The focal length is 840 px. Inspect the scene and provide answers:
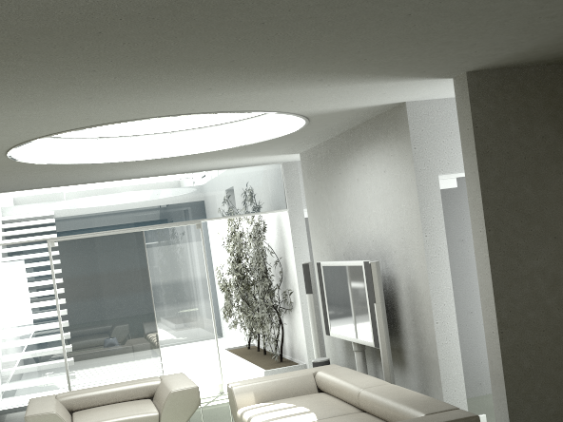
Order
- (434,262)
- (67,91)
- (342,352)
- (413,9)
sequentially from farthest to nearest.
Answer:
(342,352)
(434,262)
(67,91)
(413,9)

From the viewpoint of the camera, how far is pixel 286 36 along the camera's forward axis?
407 cm

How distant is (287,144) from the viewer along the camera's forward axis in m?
8.68

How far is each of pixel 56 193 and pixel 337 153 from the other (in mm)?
3465

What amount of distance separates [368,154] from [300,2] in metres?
4.18

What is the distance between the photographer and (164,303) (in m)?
10.0

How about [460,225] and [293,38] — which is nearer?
[293,38]

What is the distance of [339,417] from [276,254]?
5.51 meters

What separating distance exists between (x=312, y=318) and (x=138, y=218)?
2.50m

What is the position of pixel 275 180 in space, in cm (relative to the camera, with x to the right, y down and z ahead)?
(-7, -38, 1051)

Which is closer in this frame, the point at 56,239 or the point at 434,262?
the point at 434,262

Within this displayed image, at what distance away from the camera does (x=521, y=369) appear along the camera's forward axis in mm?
5652

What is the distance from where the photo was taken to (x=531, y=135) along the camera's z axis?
5780 mm

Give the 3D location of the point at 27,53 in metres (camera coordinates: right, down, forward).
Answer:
(-1.11, -0.68, 3.78)

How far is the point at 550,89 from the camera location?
19.2 ft

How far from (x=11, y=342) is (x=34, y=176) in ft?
7.25

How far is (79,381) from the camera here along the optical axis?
9.73 m

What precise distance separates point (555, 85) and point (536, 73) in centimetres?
16

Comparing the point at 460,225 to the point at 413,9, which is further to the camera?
the point at 460,225

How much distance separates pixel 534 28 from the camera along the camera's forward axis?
180 inches

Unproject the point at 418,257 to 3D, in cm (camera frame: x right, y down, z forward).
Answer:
(111, 37, 678)

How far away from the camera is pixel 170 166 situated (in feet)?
30.7

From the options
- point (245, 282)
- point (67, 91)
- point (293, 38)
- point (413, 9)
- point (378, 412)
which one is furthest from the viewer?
point (245, 282)
